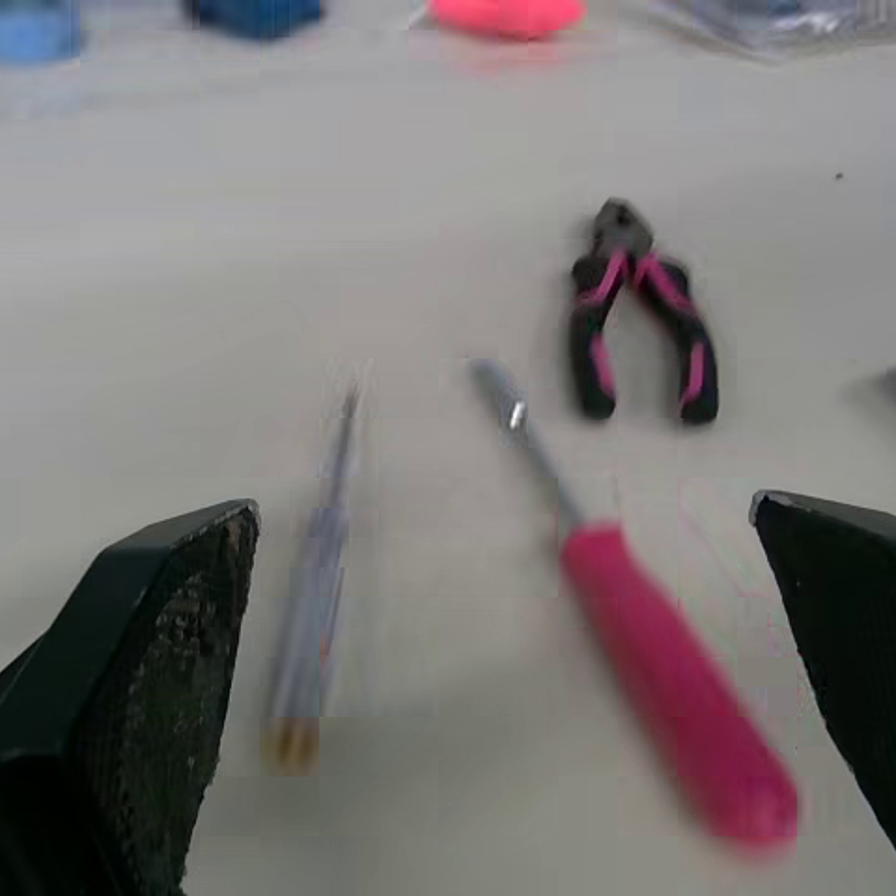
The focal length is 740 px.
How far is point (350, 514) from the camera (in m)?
0.219
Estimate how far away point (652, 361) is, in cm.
27.4
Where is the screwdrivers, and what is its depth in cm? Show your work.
Pixel: (310, 596)
Endpoints: (291, 570), (342, 581)
Apparent span = √((342 - 291)² + (581 - 570)²) = 52 px
Actual span ≈ 1.5 cm
Distance from the camera = focal length × actual span / apparent span = 740 × 1.5 / 52 = 21.3 cm
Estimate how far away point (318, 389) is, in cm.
26.0
